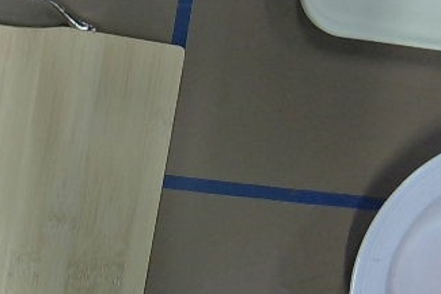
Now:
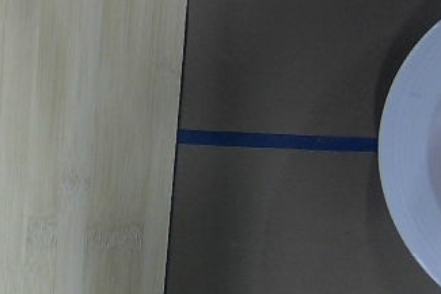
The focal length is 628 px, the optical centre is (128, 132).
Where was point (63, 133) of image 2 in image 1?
[53, 173]
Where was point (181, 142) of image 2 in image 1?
[165, 187]
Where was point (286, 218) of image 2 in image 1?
[256, 264]
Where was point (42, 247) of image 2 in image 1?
[23, 282]
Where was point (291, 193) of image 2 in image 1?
[262, 241]
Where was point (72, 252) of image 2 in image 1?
[52, 288]
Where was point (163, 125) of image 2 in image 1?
[150, 171]
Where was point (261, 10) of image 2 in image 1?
[251, 68]
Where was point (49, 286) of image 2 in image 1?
out of view
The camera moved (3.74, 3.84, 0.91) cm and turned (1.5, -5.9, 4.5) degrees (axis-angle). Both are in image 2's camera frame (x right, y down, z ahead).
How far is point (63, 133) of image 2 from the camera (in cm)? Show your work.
Same point in image 1: (53, 173)
Lens distortion: small
Corrected for the turn = (53, 173) rotated by (-1.5, 5.9, -4.5) degrees = (122, 192)
Shift in x = 122 − 63 = 59 px
Pixels from centre = 122 − 128 = -6 px
Depth = (focal length × move right − pixels from centre × move ahead) / shift = (628 × 3.74 − (-6) × 0.91) / 59 = (2348.72 − (-5.46)) / 59 = 2354.18 / 59 = 39.9 cm
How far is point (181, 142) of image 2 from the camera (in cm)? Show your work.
Same point in image 1: (165, 187)
Lens distortion: small
Corrected for the turn = (165, 187) rotated by (-1.5, 5.9, -4.5) degrees = (236, 199)
Shift in y = 199 − 142 = 57 px
Pixels from centre = 199 − 132 = 67 px
Depth = (focal length × move down − pixels from centre × move ahead) / shift = (628 × 3.84 − 67 × 0.91) / 57 = (2411.52 − 60.97) / 57 = 2350.55 / 57 = 41.2 cm
